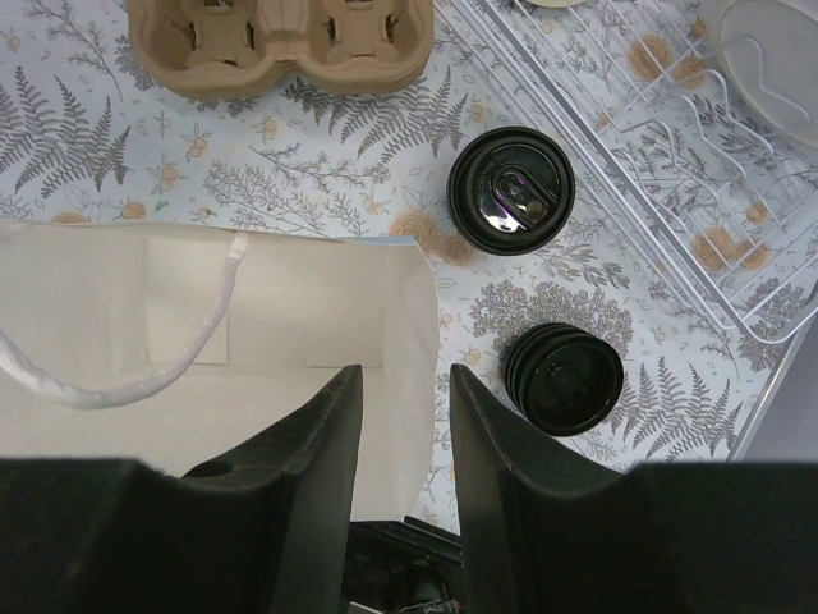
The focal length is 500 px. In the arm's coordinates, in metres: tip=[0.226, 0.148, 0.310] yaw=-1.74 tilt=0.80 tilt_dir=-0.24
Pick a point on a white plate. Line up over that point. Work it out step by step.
White plate: at (782, 26)
Where the gripper would land: (387, 310)
Offset right in the picture ~ 0.256 m
Offset up in the picture ~ 0.193 m
Picture right, in the arm's axes = (cos(yaw), sin(yaw)) = (cos(-1.74), sin(-1.74)) = (-0.168, -0.986)
Picture up, in the arm's axes = (-sin(yaw), cos(yaw)) = (0.986, -0.168)
Move = offset right * picture right + offset up * picture up = 0.256 * (-0.168, -0.986) + 0.193 * (0.986, -0.168) = (0.147, -0.285) m
Goal = tip + move = (0.226, 0.148) + (0.147, -0.285) = (0.373, -0.137) m
Length of the move = sqrt(0.147**2 + (-0.285)**2) = 0.321 m
Lined up before moving (within 0.02 m)? 0.321 >= 0.02, so no
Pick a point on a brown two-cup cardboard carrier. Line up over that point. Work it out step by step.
Brown two-cup cardboard carrier: at (206, 47)
Where the gripper would land: (387, 310)
Offset right in the picture ~ -0.143 m
Offset up in the picture ~ 0.212 m
Picture right, in the arm's axes = (cos(yaw), sin(yaw)) = (cos(-1.74), sin(-1.74)) = (-0.168, -0.986)
Picture up, in the arm's axes = (-sin(yaw), cos(yaw)) = (0.986, -0.168)
Move = offset right * picture right + offset up * picture up = -0.143 * (-0.168, -0.986) + 0.212 * (0.986, -0.168) = (0.233, 0.105) m
Goal = tip + move = (0.226, 0.148) + (0.233, 0.105) = (0.459, 0.253) m
Length of the move = sqrt(0.233**2 + 0.105**2) = 0.256 m
Lined up before moving (within 0.02 m)? 0.256 >= 0.02, so no
